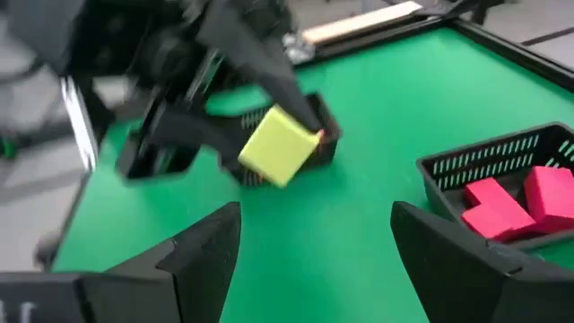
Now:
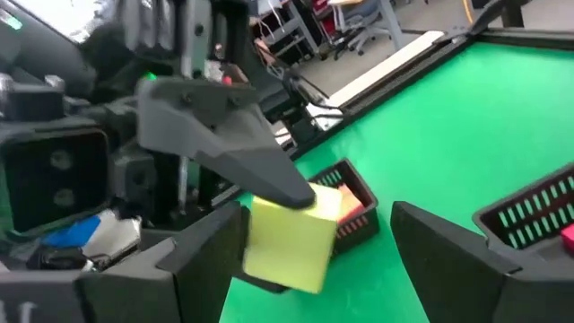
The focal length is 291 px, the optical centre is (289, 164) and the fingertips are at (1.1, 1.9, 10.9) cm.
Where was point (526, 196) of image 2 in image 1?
[456, 154]
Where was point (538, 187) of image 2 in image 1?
[466, 150]
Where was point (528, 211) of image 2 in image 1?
[452, 166]
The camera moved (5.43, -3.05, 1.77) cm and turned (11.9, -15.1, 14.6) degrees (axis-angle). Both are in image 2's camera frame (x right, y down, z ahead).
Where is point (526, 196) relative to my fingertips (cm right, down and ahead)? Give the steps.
Match in image 1: (456, 154)
Lens distortion: small
With the camera's turn undone = (456, 154) rotated by (-11.9, 15.1, -14.6) degrees = (576, 156)
Disparity in x = 576 - 526 = 50 px
Pixels from centre = 576 - 289 = 287 px
Depth = (focal length · move right - pixels from centre · move ahead) / disparity = (291 · 5.43 - 287 · 1.77) / 50 = (1580.13 - 507.99) / 50 = 1072.14 / 50 = 21.4 cm
Right of the camera ≈ 17.7 cm
Down from the camera ≈ 2.4 cm
From the fingertips = (right, down, depth) - fingertips = (17.7, 2.4, 21.4) - (1.1, 1.9, 10.9) = (16.6, 0.5, 10.5) cm
If I closed now, would that point be between the fingertips? no
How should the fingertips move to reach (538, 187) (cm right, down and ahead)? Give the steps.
Match in image 1: (466, 150)
Lens distortion: small
With the camera's turn undone = (466, 150) rotated by (-11.9, 15.1, -14.6) degrees = (588, 148)
Disparity in x = 588 - 538 = 50 px
Pixels from centre = 588 - 289 = 299 px
Depth = (focal length · move right - pixels from centre · move ahead) / disparity = (291 · 5.43 - 299 · 1.77) / 50 = (1580.13 - 529.23) / 50 = 1050.9 / 50 = 21.0 cm
Right of the camera ≈ 18.2 cm
Down from the camera ≈ 1.7 cm
From the fingertips = (right, down, depth) - fingertips = (18.2, 1.7, 21.0) - (1.1, 1.9, 10.9) = (17.1, -0.2, 10.1) cm
If I closed now, would that point be between the fingertips? no
